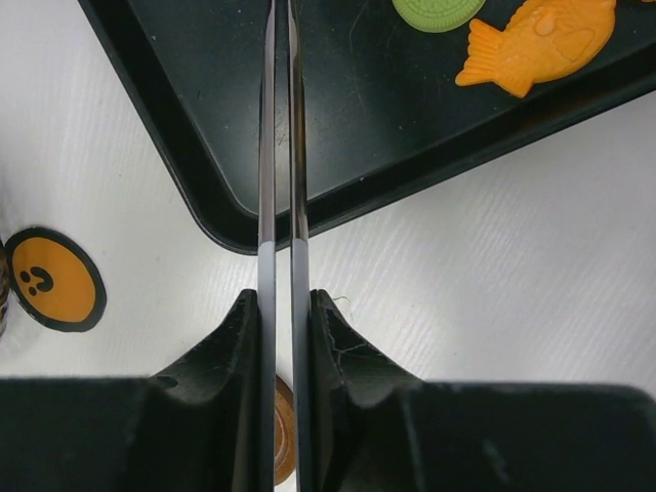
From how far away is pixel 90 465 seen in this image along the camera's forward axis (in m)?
0.029

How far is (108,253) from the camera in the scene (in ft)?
0.969

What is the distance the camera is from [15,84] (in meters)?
0.272

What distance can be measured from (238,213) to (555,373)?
0.199 m

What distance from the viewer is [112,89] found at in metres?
0.259

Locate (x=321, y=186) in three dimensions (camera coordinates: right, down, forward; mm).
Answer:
(-4, -33, 248)

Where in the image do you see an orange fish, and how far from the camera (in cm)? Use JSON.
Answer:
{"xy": [540, 41], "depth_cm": 19.5}

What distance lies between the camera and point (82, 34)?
252mm

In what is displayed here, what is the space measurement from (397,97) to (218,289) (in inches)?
6.24

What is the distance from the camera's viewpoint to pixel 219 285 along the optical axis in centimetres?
28.4

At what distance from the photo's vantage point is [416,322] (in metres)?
0.262

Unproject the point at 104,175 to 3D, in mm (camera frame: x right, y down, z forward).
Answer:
(-147, -46, 278)

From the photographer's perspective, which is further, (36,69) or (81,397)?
(36,69)

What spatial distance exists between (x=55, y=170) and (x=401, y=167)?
0.748 ft

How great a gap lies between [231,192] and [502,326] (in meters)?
0.172

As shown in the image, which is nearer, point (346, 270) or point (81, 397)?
point (81, 397)

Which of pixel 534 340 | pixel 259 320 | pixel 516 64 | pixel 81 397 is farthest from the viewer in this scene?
pixel 534 340

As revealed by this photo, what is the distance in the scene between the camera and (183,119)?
0.250 metres
